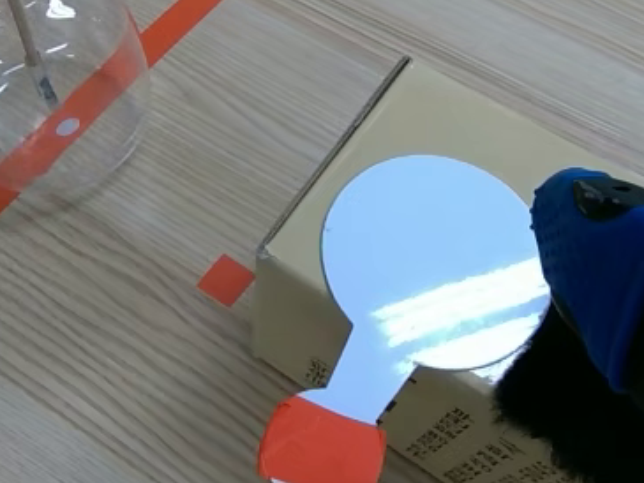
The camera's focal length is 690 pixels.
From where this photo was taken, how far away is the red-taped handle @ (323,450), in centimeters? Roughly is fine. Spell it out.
eighteen centimetres
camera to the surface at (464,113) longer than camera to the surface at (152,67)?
nope
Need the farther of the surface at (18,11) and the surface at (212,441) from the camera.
the surface at (212,441)
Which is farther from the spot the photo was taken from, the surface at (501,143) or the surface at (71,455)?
the surface at (71,455)
